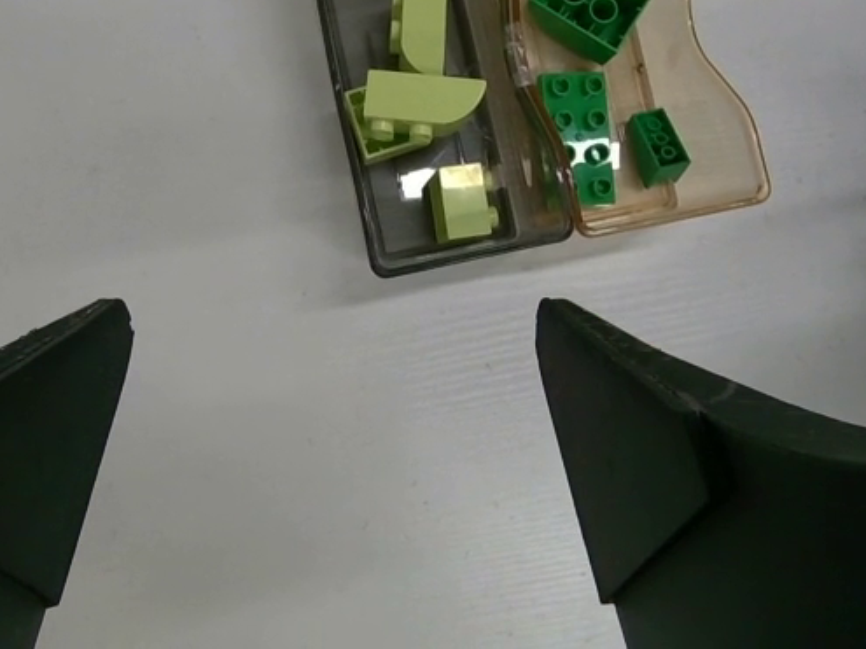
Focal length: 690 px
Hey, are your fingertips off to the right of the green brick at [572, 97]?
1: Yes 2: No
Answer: 2
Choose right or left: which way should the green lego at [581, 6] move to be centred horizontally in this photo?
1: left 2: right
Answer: 1
